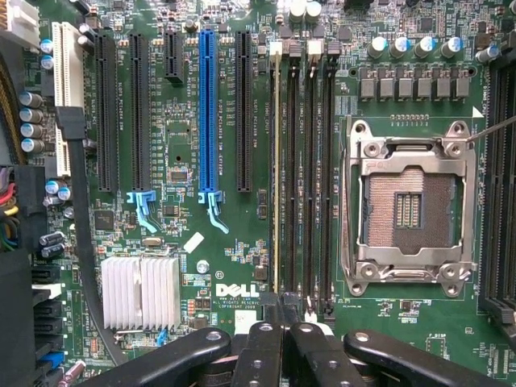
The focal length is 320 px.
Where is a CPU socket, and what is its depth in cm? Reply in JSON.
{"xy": [414, 183], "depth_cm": 18.3}
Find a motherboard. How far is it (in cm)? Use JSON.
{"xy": [366, 100], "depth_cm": 18.4}
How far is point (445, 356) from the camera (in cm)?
19.2
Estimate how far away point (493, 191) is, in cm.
18.1
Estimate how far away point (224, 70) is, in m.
0.188
